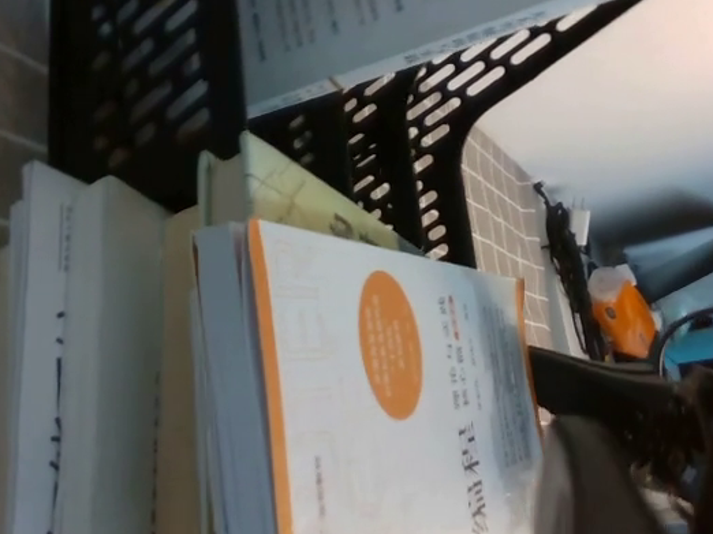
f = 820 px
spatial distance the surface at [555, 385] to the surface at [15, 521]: 31.0 centimetres.
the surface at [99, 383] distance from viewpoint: 27.4 centimetres.
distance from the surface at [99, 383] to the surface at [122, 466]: 2.9 centimetres.
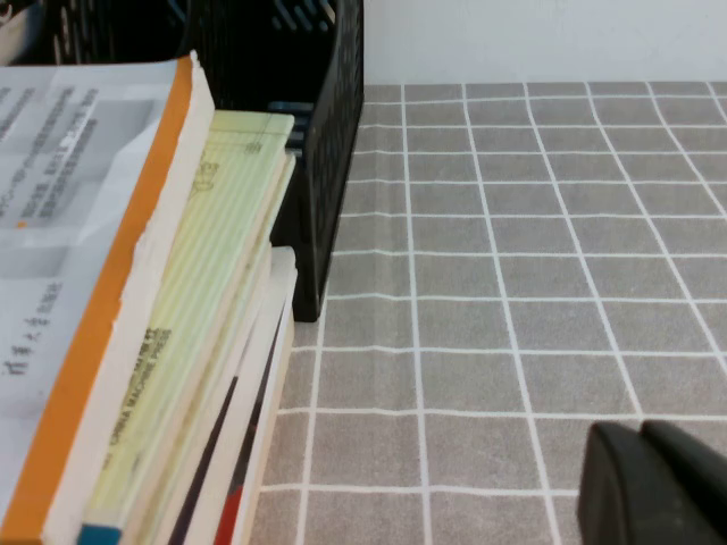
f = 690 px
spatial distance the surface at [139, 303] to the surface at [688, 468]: 12.3 centimetres.
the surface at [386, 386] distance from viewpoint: 30.9 centimetres.
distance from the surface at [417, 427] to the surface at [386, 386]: 2.6 centimetres.
